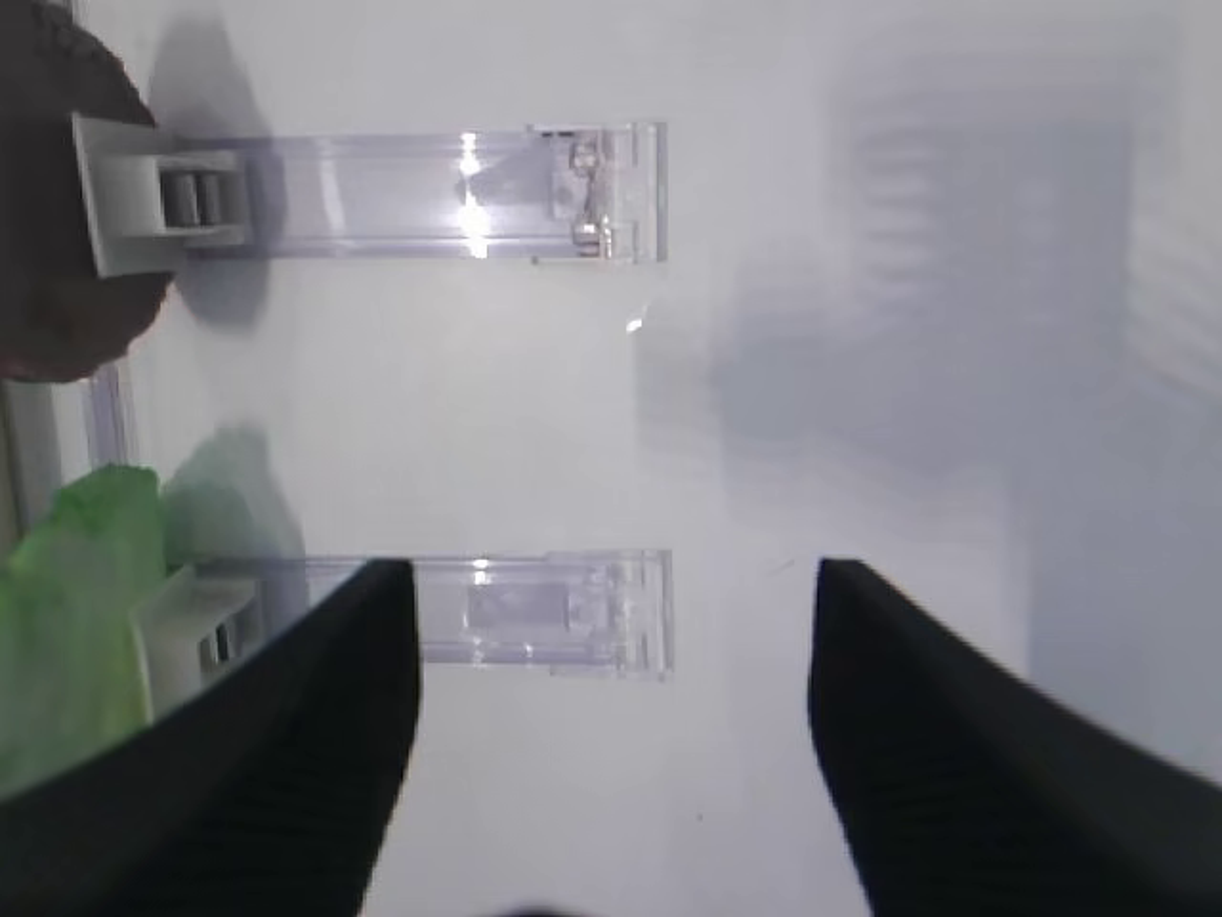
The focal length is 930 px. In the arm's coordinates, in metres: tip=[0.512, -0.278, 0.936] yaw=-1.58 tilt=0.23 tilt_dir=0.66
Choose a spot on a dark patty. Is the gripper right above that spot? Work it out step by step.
Dark patty: pixel (58, 213)
Going straight down, the gripper lands at: (686, 413)
Gap right in the picture ~ -0.142 m
Gap up in the picture ~ 0.054 m
Picture right, in the arm's axes = (cos(yaw), sin(yaw)) = (cos(-1.58), sin(-1.58)) = (-0.009, -1.000)
Picture up, in the arm's axes = (-sin(yaw), cos(yaw)) = (1.000, -0.009)
Move = gap right * picture right + gap up * picture up = -0.142 * (-0.009, -1.000) + 0.054 * (1.000, -0.009) = (0.055, 0.142) m
Goal = tip + move = (0.512, -0.278) + (0.055, 0.142) = (0.567, -0.136) m
Length of the move = sqrt(0.055**2 + 0.142**2) = 0.152 m
Lined up (within 0.02 m)? 0.152 >= 0.02, so no
